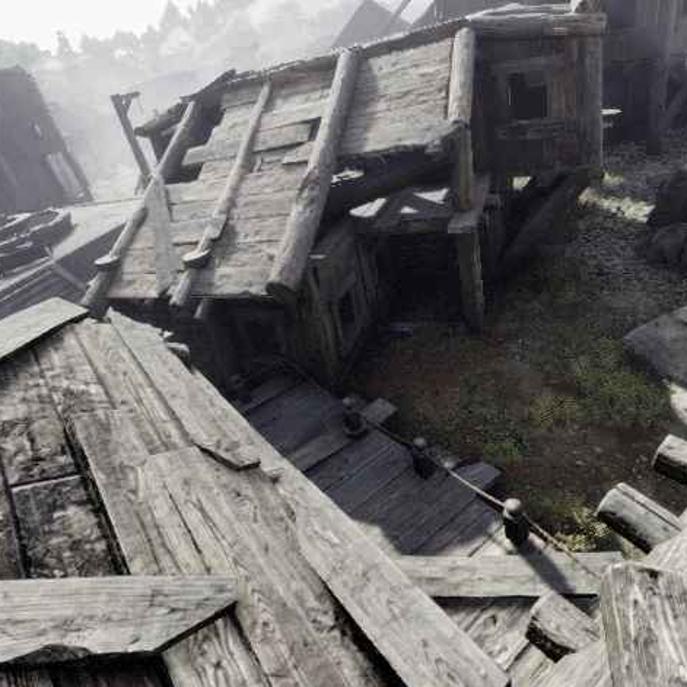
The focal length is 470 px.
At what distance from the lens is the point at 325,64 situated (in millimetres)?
10336

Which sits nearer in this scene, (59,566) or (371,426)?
(59,566)

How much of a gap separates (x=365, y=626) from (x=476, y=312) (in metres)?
8.46

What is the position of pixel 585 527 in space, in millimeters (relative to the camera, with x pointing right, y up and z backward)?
(3112, -2360, -6315)

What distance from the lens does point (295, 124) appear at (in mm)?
9800

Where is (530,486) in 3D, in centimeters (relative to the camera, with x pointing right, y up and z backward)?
(271, -207, -707)

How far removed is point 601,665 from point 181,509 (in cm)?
232

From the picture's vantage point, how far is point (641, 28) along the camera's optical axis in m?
15.8

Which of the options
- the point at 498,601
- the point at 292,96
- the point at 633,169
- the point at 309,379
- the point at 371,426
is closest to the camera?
the point at 498,601

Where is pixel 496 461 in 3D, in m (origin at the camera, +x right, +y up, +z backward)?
(2.35, -1.81, -7.46)

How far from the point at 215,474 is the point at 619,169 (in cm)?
1820

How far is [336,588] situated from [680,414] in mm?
7218

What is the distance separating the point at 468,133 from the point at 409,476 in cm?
603

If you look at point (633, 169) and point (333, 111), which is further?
point (633, 169)

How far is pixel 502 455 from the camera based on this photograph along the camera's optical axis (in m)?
7.56

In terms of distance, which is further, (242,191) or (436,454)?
(242,191)

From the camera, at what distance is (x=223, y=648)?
229 cm

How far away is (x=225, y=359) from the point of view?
9880 mm

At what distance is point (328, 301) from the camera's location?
9.13 m

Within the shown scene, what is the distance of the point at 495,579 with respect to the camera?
5633mm

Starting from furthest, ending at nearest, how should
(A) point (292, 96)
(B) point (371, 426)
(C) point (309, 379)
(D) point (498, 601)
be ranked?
(A) point (292, 96) → (C) point (309, 379) → (B) point (371, 426) → (D) point (498, 601)

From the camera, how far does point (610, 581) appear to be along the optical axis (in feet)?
7.18

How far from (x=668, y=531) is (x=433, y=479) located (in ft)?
13.8
